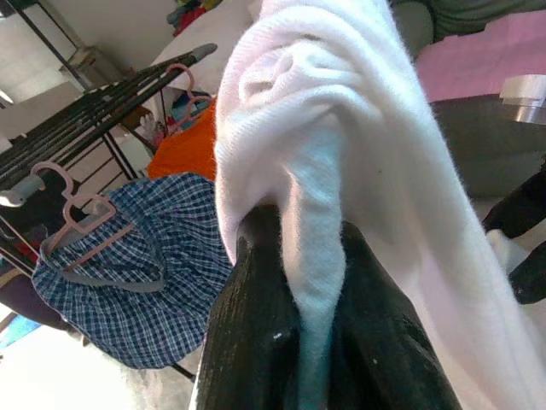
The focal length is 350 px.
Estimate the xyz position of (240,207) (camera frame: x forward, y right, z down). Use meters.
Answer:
(0.079, -0.008, 0.001)

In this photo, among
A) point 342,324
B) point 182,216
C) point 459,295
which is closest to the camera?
point 342,324

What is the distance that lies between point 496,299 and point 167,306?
681 millimetres

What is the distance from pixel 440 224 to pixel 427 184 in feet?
0.039

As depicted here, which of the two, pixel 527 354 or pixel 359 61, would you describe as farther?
pixel 527 354

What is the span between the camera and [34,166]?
0.550 meters

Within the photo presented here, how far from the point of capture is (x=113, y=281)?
66.1cm

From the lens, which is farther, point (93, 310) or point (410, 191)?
point (93, 310)

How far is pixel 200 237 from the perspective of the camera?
65.1cm

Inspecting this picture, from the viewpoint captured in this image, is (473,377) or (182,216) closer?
(473,377)

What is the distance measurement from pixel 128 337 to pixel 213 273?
20.8cm

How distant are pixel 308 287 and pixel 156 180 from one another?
0.605 meters

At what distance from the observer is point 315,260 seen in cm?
6.1

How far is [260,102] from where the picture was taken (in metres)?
0.068

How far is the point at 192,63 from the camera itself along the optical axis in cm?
78.3

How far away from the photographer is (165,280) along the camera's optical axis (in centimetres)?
67.6

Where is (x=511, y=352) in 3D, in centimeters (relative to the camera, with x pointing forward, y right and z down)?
(9.6, 6.7, 4.2)

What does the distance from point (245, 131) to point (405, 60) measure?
0.036m

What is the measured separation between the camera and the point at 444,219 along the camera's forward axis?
0.079 meters

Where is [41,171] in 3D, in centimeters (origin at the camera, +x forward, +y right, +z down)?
(55.6, -38.0, -5.5)

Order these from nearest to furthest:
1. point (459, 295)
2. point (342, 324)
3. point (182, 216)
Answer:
point (342, 324) → point (459, 295) → point (182, 216)

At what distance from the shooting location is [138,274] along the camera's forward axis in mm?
666
